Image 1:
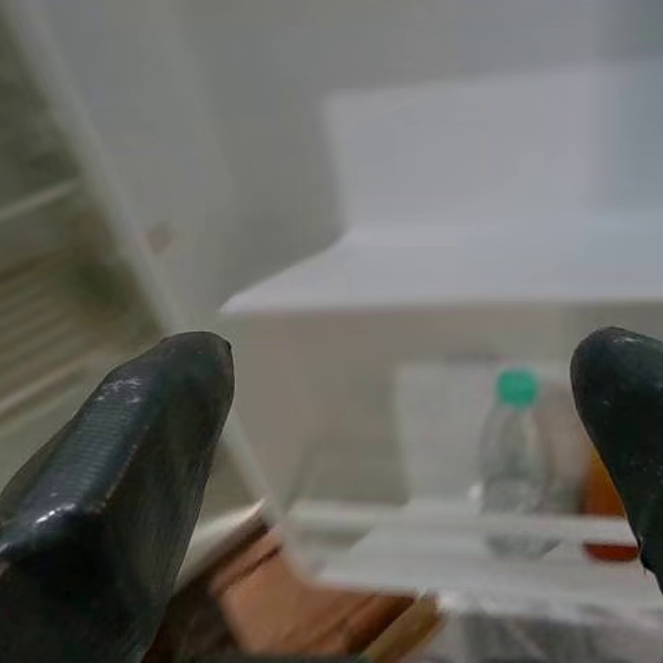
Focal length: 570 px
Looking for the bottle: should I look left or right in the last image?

right

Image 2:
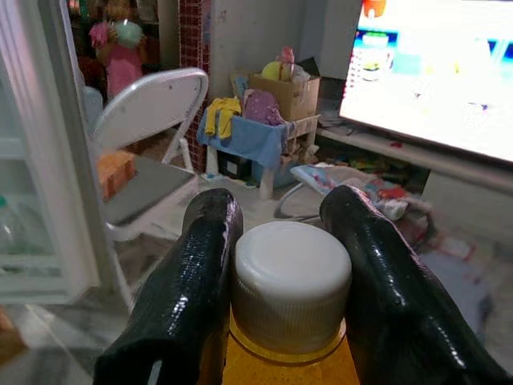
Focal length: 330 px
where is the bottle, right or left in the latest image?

left

